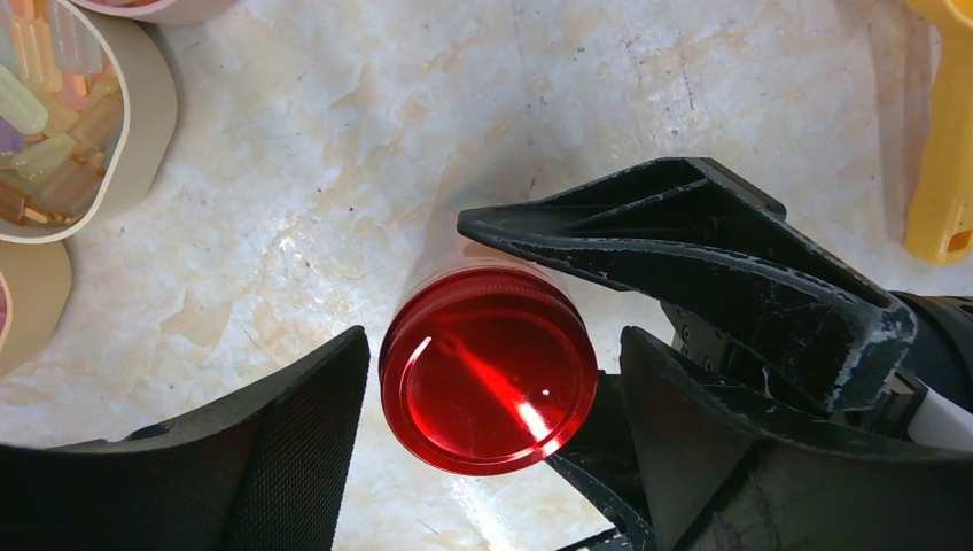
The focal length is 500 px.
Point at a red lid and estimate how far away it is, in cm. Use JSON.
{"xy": [488, 370], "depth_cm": 13.9}
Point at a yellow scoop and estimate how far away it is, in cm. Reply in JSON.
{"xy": [941, 209], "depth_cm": 23.8}
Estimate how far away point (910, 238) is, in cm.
26.0
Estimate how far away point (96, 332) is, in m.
0.26
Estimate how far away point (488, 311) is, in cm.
13.4
